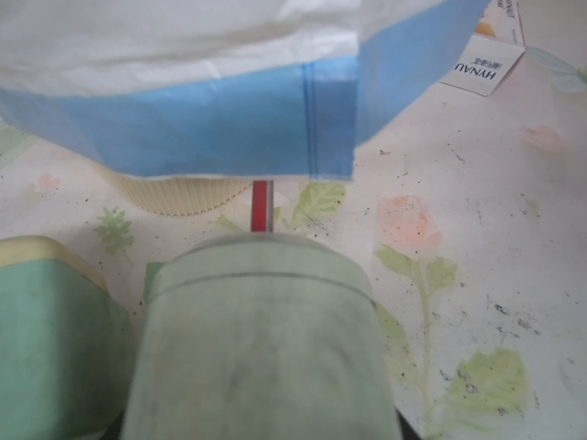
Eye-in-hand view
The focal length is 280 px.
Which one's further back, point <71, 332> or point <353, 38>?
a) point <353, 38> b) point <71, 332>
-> b
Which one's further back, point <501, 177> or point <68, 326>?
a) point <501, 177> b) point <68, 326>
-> a
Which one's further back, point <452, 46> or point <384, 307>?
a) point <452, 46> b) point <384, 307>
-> b
